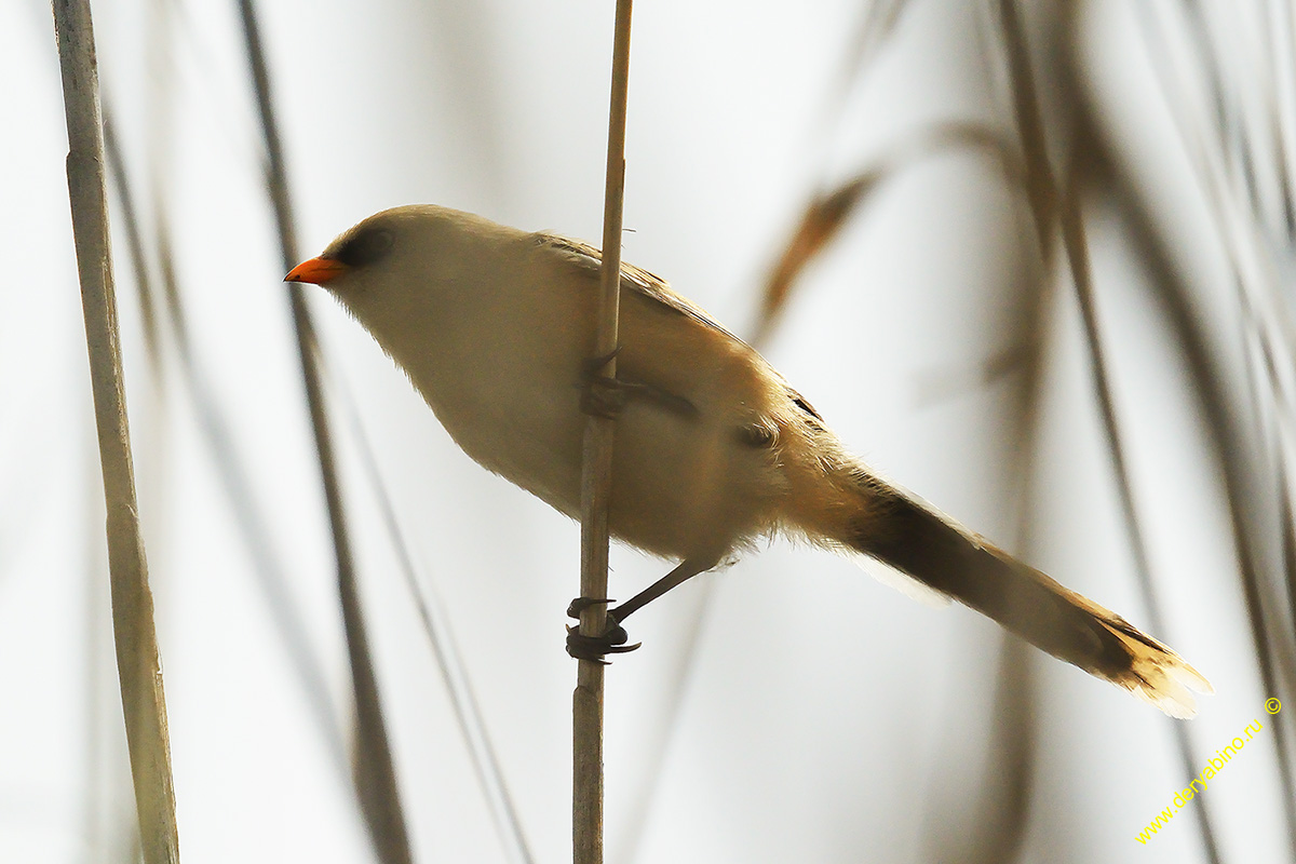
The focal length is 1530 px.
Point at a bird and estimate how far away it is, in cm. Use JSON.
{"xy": [679, 432], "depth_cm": 21.9}
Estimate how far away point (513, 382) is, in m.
0.212
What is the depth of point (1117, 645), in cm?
20.9
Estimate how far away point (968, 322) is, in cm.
13.8
